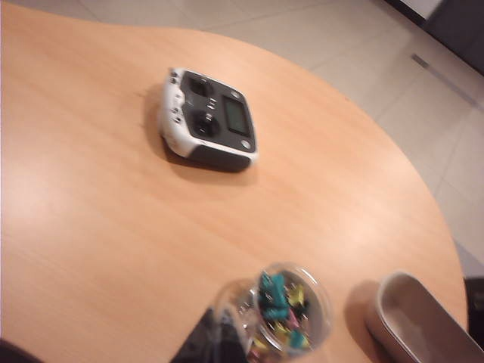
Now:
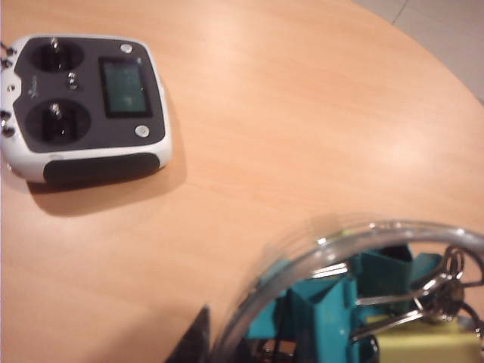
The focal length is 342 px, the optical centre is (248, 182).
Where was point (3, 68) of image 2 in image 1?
[171, 83]
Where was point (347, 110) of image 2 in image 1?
[351, 169]
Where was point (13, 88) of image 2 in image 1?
[179, 96]
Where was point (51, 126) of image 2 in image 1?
[196, 125]
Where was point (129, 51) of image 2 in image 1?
[237, 97]
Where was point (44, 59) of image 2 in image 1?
[192, 85]
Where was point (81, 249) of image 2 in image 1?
[197, 202]
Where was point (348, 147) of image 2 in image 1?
[351, 191]
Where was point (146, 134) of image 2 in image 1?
[247, 146]
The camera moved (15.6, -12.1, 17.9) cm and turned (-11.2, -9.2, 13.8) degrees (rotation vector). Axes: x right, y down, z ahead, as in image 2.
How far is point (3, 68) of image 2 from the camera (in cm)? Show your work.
Match in image 1: (171, 83)
Lens distortion: small
Without the rotation = (171, 83) rotated by (11.2, 9.2, -13.8) degrees = (193, 26)
Parallax in x = 193 - 3 = 190 px
Pixels from centre = 193 - 248 = -55 px
Depth = (focal length × move right - pixels from centre × move ahead) / parallax = (342 × 15.6 - (-55) × 17.9) / 190 = (5335.2 - (-984.5)) / 190 = 6319.7 / 190 = 33.3 cm
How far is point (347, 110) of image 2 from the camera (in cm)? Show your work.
Match in image 1: (351, 169)
Lens distortion: small
Without the rotation = (351, 169) rotated by (11.2, 9.2, -13.8) degrees = (404, 64)
Parallax in x = 404 - 347 = 57 px
Pixels from centre = 404 - 248 = 156 px
Depth = (focal length × move right - pixels from centre × move ahead) / parallax = (342 × 15.6 - 156 × 17.9) / 57 = (5335.2 - 2792.4) / 57 = 2542.8 / 57 = 44.6 cm
